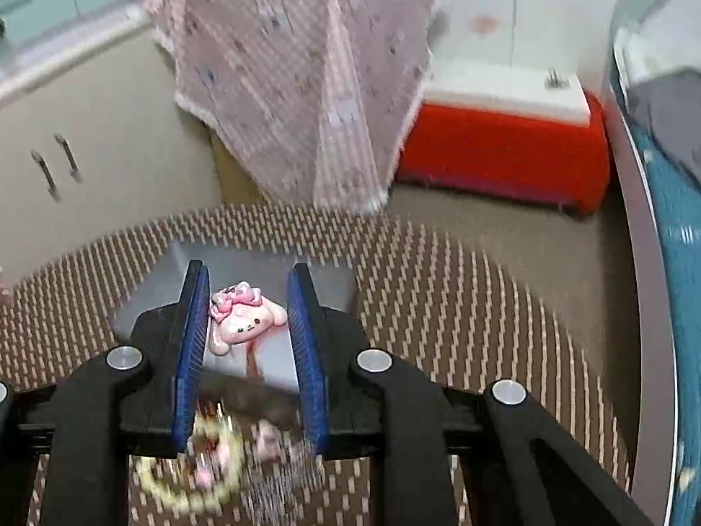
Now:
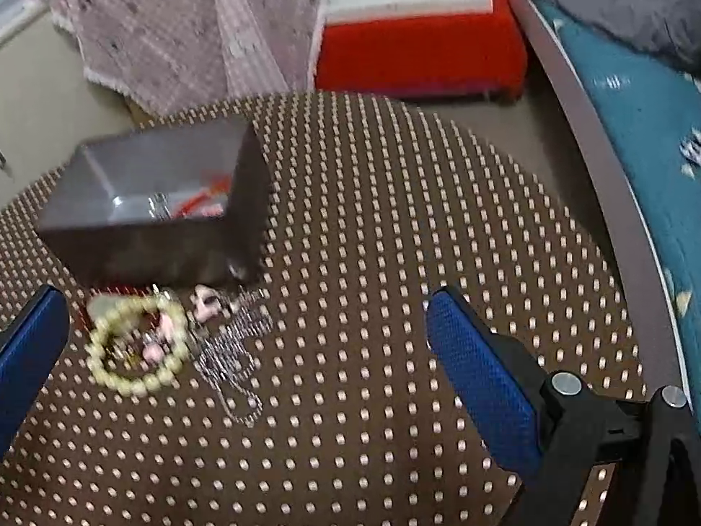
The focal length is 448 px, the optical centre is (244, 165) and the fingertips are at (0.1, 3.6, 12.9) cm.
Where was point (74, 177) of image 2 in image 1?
[158, 269]
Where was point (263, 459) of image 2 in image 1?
out of view
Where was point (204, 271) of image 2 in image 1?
[271, 409]
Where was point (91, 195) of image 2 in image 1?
[168, 280]
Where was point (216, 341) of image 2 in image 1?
[267, 481]
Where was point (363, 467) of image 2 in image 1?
out of view
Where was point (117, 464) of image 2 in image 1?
out of view
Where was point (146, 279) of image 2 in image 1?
[211, 396]
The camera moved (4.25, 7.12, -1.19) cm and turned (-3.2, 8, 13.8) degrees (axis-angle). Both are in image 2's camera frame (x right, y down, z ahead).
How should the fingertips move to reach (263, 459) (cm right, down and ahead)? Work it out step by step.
Same point in image 1: out of view, so can't triangulate
Depth ≈ 18.5 cm
Right of the camera ≈ 0.9 cm
Down from the camera ≈ 14.4 cm
Offset = (right, down, depth) − fingertips = (0.9, 14.4, 18.5) − (0.1, 3.6, 12.9) = (0.8, 10.8, 5.6) cm
Is that point where the fingertips would close? no
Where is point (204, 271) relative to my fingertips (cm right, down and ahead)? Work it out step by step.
Same point in image 1: (271, 409)
Lens distortion: too large to triangulate
Depth ≈ 26.6 cm
Right of the camera ≈ -2.5 cm
Down from the camera ≈ 6.4 cm
Offset = (right, down, depth) − fingertips = (-2.5, 6.4, 26.6) − (0.1, 3.6, 12.9) = (-2.6, 2.8, 13.7) cm
Is that point where the fingertips would close? no
